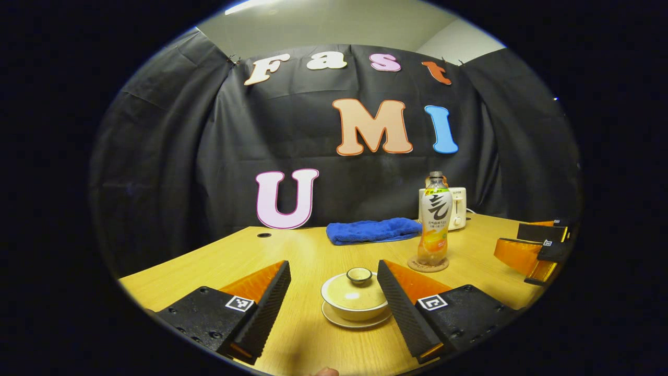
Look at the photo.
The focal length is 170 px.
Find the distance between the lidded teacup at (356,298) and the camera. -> about 13.3 cm
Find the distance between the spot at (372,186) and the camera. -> about 76.9 cm
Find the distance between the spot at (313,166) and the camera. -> about 78.7 cm
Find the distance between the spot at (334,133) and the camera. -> about 74.8 cm
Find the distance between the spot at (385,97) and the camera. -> about 71.5 cm
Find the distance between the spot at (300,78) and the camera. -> about 73.3 cm
